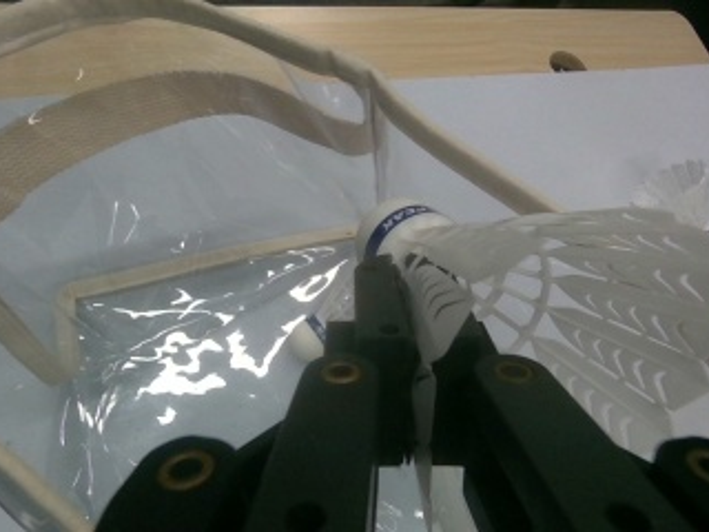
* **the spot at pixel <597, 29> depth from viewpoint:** 558 mm
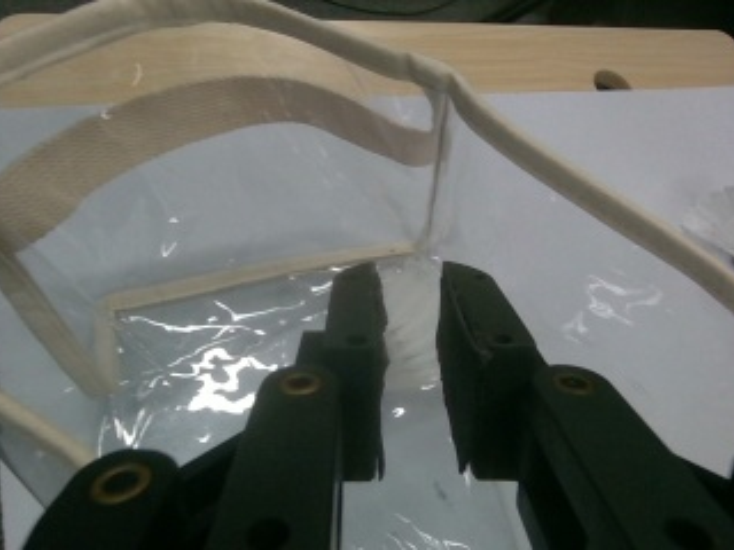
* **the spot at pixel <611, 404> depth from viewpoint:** 67 mm
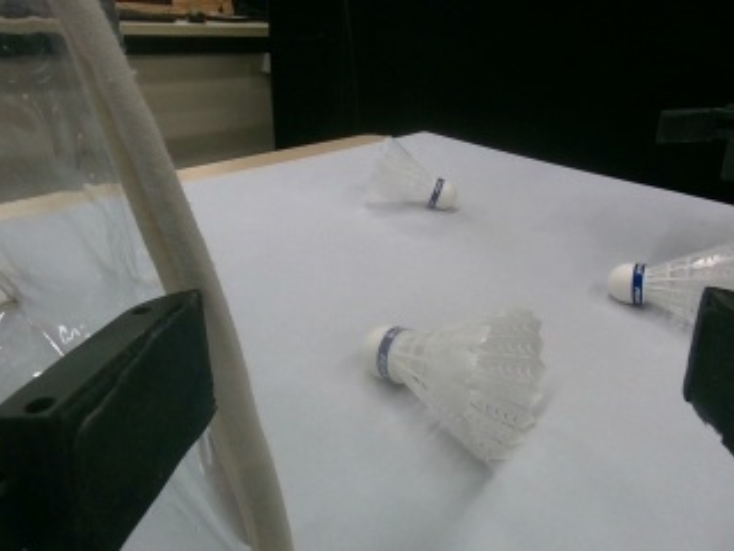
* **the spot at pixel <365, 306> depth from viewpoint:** 301 mm
